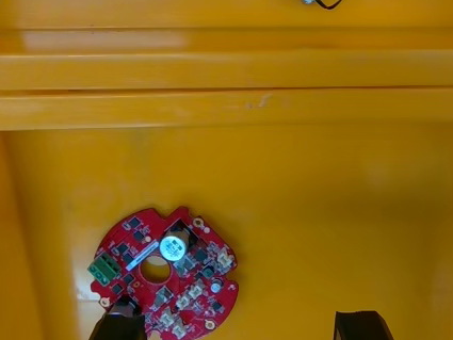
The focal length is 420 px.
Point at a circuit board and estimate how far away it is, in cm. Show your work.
Pixel: (197, 293)
Opposite edges: (107, 234), (230, 310)
Size in pixels = sqrt((230 - 107)^2 + (310 - 234)^2) = 145 px
Actual size ≈ 9.1 cm
Depth = focal length * actual size / size in pixels = 420 * 9.1 / 145 = 26.4 cm
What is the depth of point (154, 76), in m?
0.17
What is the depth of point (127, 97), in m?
0.17
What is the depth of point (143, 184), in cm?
25.2
